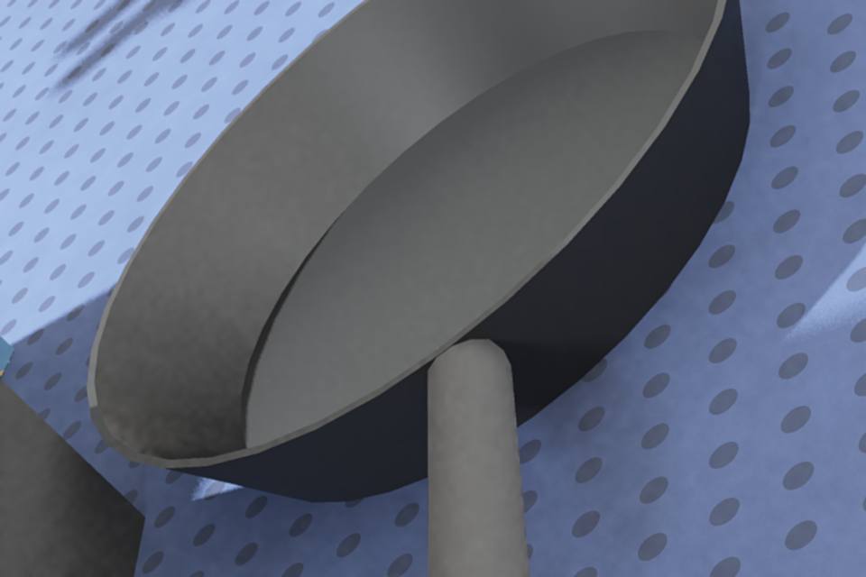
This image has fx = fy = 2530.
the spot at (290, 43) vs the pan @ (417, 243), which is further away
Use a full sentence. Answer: In terms of distance to the camera, between the spot at (290, 43) and the pan @ (417, 243) the larger belongs to the spot at (290, 43).
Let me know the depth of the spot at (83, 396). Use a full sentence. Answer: The spot at (83, 396) appears at a camera distance of 35.0 inches.
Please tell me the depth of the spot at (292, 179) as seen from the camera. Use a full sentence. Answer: From the viewpoint of this photo, the spot at (292, 179) is 33.4 inches away.
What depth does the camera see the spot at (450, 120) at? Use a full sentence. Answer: The distance between the lens and the spot at (450, 120) is 33.2 inches.
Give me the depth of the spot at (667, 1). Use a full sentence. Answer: The estimated depth of the spot at (667, 1) from the camera is 30.8 inches.
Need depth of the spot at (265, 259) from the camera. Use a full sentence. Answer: The spot at (265, 259) is at a depth of 33.0 inches.
